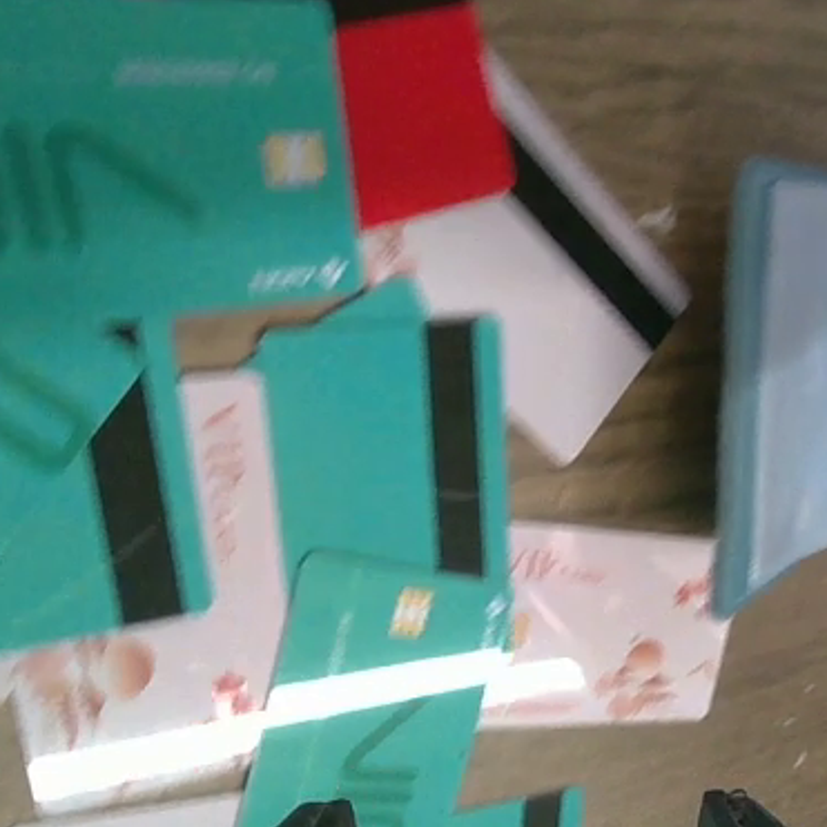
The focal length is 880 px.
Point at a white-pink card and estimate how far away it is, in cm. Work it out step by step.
Location: (620, 640)
Opposite edges: (599, 724), (619, 531)
Span in pixels = sqrt((619 - 599)^2 + (724 - 531)^2) = 194 px
True span ≈ 5.5 cm
Distance from the camera = focal length * true span / span in pixels = 880 * 5.5 / 194 = 24.9 cm
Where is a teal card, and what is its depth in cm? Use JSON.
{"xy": [81, 157], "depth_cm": 15.0}
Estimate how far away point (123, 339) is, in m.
0.161
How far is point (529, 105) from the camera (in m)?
0.190
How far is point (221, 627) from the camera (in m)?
0.184
